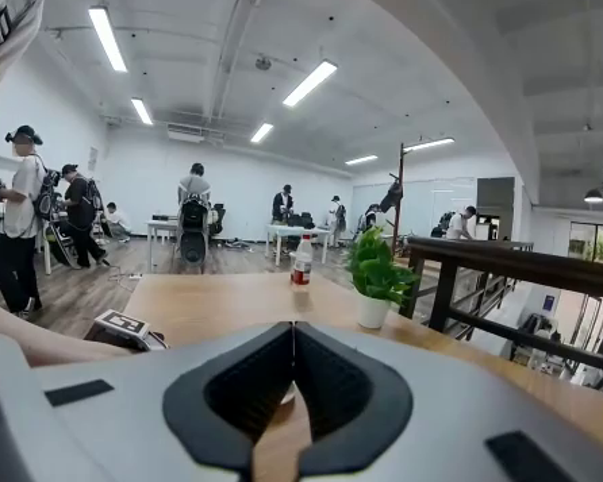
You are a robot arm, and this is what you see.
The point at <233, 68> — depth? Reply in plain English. The picture puts the point at <233, 68> at a depth of 2.47 m.
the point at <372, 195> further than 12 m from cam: no
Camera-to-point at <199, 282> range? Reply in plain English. The camera is separated from the point at <199, 282> by 0.69 m.
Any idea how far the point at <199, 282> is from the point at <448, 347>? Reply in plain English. Going straight from the point at <199, 282> to the point at <448, 347> covers 0.79 m.
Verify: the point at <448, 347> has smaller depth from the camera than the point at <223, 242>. yes
